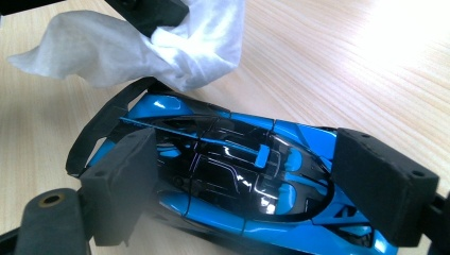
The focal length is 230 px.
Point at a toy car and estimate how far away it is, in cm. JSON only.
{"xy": [245, 188], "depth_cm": 8.4}
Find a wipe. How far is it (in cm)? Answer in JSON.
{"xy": [92, 47], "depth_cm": 12.3}
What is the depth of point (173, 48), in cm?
11.4
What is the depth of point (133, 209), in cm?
6.7
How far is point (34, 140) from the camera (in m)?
0.16
